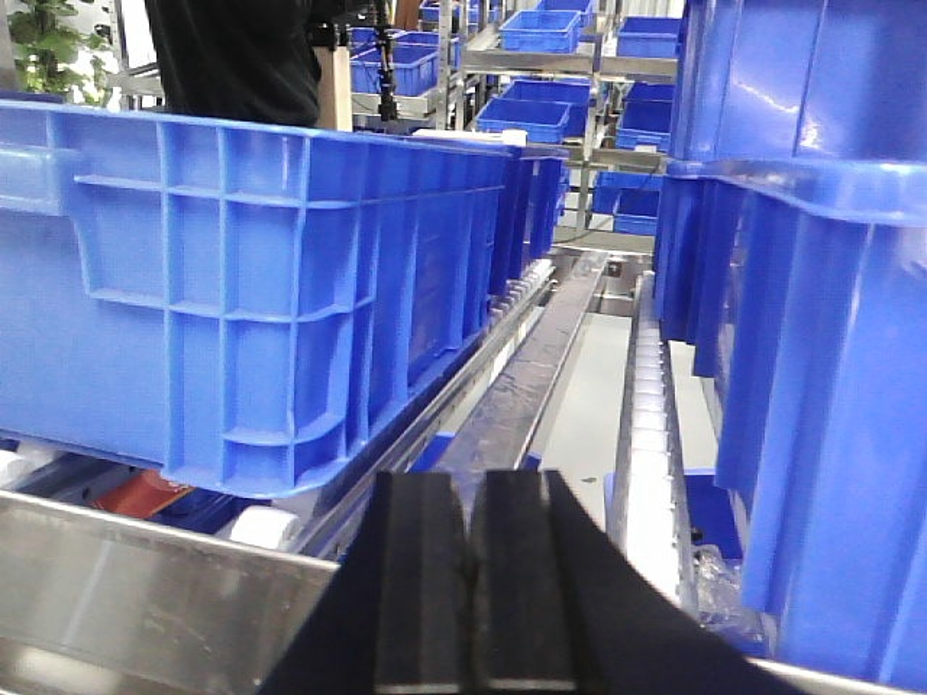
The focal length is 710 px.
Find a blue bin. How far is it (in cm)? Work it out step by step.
Pixel: (262, 277)
Edges: (244, 495), (279, 128)
Size in the image = √((279 − 244)² + (495 − 128)²) = 369 px
Real size ≈ 16.0 cm
Distance = focal length × real size ÷ size in the image = 710 × 16.0 ÷ 369 = 30.8 cm
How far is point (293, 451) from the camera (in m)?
0.32
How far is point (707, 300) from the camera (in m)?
0.53
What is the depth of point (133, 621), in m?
0.27
